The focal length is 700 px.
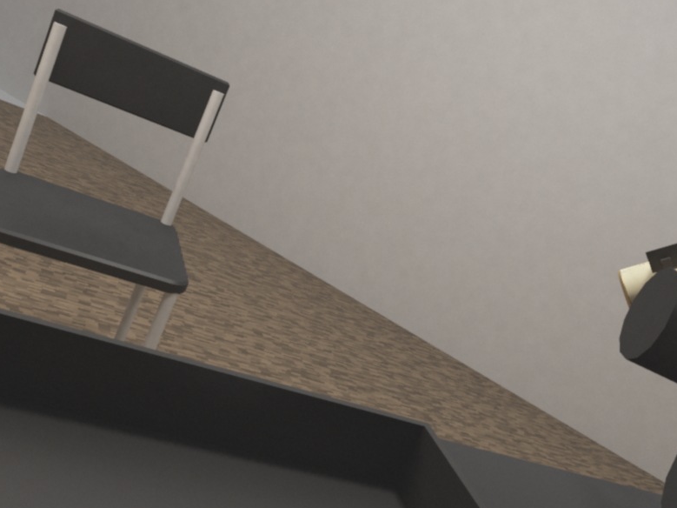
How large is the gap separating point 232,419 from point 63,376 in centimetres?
15.1

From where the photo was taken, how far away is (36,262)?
238.4 cm

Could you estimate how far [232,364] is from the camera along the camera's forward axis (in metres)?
2.305

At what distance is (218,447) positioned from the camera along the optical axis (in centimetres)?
64.0

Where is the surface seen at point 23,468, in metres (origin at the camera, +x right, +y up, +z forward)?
(-0.227, -0.154, 0.505)

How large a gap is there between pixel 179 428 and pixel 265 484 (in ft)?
0.300

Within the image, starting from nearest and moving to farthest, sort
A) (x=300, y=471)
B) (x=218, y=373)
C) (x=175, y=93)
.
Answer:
1. (x=218, y=373)
2. (x=300, y=471)
3. (x=175, y=93)

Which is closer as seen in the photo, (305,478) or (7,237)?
(305,478)

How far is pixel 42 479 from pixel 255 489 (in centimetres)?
17.9

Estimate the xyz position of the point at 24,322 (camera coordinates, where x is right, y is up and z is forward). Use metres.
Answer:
(-0.248, -0.054, 0.555)

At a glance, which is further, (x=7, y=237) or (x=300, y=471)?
(x=7, y=237)

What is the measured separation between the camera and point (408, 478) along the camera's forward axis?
0.695 meters

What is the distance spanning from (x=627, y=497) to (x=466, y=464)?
0.948 ft

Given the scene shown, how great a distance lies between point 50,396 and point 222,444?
0.514 feet

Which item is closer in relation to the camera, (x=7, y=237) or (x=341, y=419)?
(x=341, y=419)

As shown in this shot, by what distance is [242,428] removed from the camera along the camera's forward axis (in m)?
0.643

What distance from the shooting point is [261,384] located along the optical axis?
0.632 metres

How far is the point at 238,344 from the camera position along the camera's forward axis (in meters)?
2.470

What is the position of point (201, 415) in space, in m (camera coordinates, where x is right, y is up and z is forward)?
(-0.123, -0.144, 0.626)

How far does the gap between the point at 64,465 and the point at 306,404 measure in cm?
21.7

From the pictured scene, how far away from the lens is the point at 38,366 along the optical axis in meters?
0.570

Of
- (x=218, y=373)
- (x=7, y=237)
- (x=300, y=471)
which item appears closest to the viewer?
(x=218, y=373)

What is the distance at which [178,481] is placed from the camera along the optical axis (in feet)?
1.866
